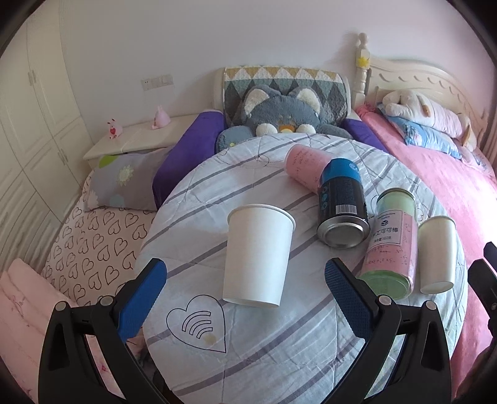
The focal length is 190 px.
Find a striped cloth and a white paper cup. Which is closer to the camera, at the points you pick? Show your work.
Striped cloth: pixel (295, 350), depth ≈ 14.1 cm
White paper cup: pixel (259, 232), depth ≈ 17.1 cm
Compare the depths: 14.1 < 17.1
Answer: striped cloth
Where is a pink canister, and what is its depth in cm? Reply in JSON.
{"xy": [306, 163], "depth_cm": 26.0}
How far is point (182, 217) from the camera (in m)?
0.262
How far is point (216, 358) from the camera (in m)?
0.140
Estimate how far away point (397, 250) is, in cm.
14.0
